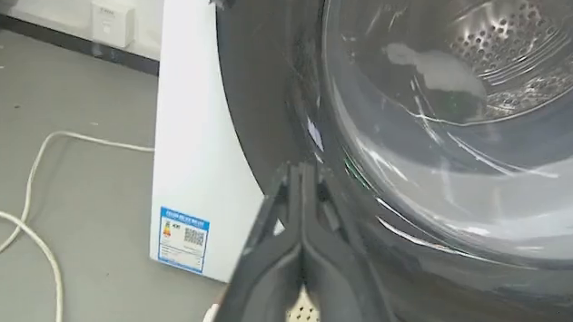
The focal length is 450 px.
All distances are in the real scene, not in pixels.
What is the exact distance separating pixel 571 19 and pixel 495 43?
68mm

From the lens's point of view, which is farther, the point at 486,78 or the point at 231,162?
the point at 231,162

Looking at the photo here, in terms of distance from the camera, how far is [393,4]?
1.351ft

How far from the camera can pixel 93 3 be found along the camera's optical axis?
3.452 ft

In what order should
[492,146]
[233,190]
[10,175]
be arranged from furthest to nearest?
[10,175] > [233,190] > [492,146]

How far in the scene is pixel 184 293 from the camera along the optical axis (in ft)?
2.155

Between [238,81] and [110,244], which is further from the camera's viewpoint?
[110,244]

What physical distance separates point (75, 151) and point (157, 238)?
34.6cm

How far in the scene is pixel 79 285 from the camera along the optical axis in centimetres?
63.7

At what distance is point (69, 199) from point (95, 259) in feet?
0.468

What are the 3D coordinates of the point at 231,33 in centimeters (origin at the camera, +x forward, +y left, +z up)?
(40.1, 5.0, 11.5)

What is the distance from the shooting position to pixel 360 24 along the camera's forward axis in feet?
1.383

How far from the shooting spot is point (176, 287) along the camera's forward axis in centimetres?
66.5

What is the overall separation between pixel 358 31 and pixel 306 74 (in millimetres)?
67

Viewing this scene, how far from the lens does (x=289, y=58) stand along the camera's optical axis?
0.411 m

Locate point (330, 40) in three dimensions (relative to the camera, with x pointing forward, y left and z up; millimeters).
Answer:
(424, -42, 116)

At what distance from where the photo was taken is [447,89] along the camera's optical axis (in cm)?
45.2

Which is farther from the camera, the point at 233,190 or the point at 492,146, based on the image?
the point at 233,190

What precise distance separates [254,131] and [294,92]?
60mm

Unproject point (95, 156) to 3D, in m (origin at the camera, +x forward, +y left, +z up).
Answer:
(0.857, 0.361, 0.008)

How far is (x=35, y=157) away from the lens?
0.828 m

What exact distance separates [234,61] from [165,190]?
0.229 metres

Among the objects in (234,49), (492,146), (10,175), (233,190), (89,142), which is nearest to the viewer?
(234,49)
